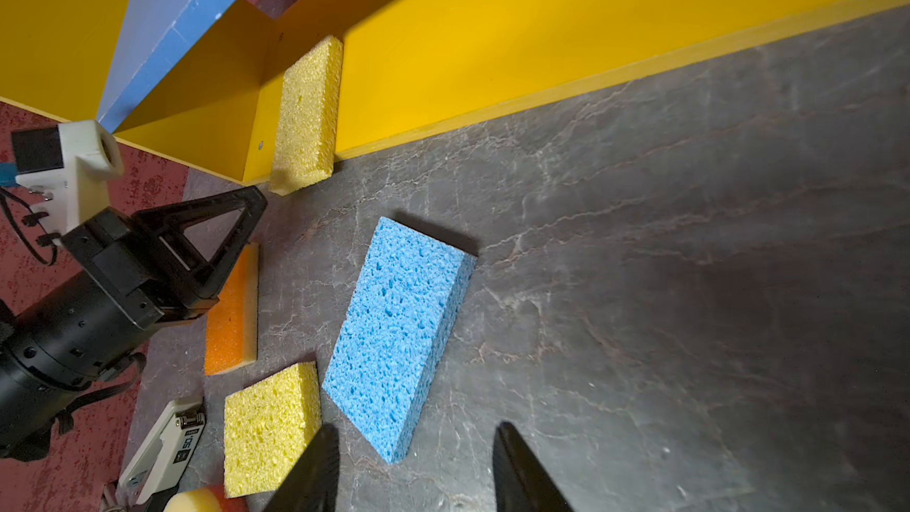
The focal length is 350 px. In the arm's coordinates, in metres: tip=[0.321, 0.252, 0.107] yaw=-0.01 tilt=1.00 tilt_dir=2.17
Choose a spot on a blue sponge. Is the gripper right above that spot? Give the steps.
Blue sponge: pixel (411, 286)
Going straight down, the gripper lands at: (547, 412)
Offset right in the picture ~ -0.069 m
Offset up in the picture ~ 0.061 m
Picture right, in the arm's axes = (cos(yaw), sin(yaw)) = (cos(-0.01), sin(-0.01)) = (1.000, -0.010)
Picture up, in the arm's axes = (-sin(yaw), cos(yaw)) = (0.010, 1.000)
Move = offset right * picture right + offset up * picture up = -0.069 * (1.000, -0.010) + 0.061 * (0.010, 1.000) = (-0.068, 0.062) m
Goal = tip + move = (0.321, 0.252) + (-0.068, 0.062) = (0.253, 0.314) m
Length of the move = sqrt((-0.068)**2 + 0.062**2) = 0.092 m
Lined up (within 0.02 m)? 0.092 >= 0.02, so no
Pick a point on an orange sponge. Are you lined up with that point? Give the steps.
Orange sponge: pixel (231, 336)
Going straight down, the gripper lands at: (547, 412)
Offset right in the picture ~ -0.285 m
Offset up in the picture ~ 0.041 m
Picture right, in the arm's axes = (cos(yaw), sin(yaw)) = (cos(-0.01), sin(-0.01)) = (1.000, -0.010)
Picture up, in the arm's axes = (-sin(yaw), cos(yaw)) = (0.010, 1.000)
Move = offset right * picture right + offset up * picture up = -0.285 * (1.000, -0.010) + 0.041 * (0.010, 1.000) = (-0.285, 0.044) m
Goal = tip + move = (0.321, 0.252) + (-0.285, 0.044) = (0.036, 0.296) m
Length of the move = sqrt((-0.285)**2 + 0.044**2) = 0.288 m
Lined up (within 0.02 m)? 0.288 >= 0.02, so no
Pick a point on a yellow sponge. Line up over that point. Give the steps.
Yellow sponge: pixel (310, 90)
Going straight down, the gripper lands at: (547, 412)
Offset right in the picture ~ -0.169 m
Offset up in the picture ~ 0.234 m
Picture right, in the arm's axes = (cos(yaw), sin(yaw)) = (cos(-0.01), sin(-0.01)) = (1.000, -0.010)
Picture up, in the arm's axes = (-sin(yaw), cos(yaw)) = (0.010, 1.000)
Move = offset right * picture right + offset up * picture up = -0.169 * (1.000, -0.010) + 0.234 * (0.010, 1.000) = (-0.167, 0.236) m
Goal = tip + move = (0.321, 0.252) + (-0.167, 0.236) = (0.154, 0.488) m
Length of the move = sqrt((-0.167)**2 + 0.236**2) = 0.289 m
Lined up already (within 0.02 m)? 0.289 >= 0.02, so no
